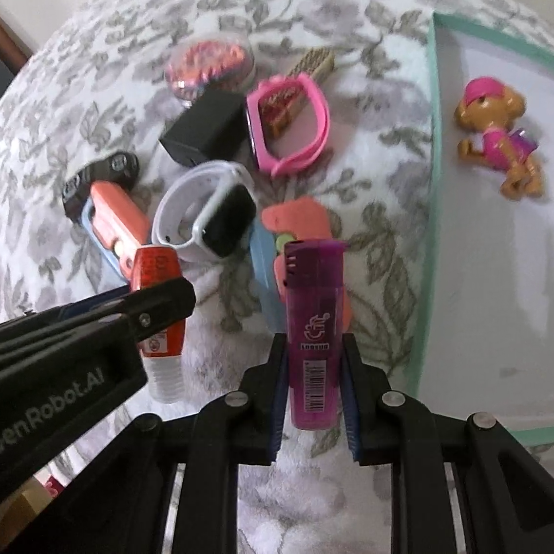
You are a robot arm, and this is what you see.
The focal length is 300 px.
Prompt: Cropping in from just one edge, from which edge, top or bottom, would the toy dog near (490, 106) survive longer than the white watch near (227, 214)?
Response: bottom

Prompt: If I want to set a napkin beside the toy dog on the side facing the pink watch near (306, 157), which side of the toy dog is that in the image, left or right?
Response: left

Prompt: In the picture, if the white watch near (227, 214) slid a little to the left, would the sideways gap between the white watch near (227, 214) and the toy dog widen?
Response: yes

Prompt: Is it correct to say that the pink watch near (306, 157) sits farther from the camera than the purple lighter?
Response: yes

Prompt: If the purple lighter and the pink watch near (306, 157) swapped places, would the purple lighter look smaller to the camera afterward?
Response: yes

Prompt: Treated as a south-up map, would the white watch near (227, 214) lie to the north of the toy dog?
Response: yes

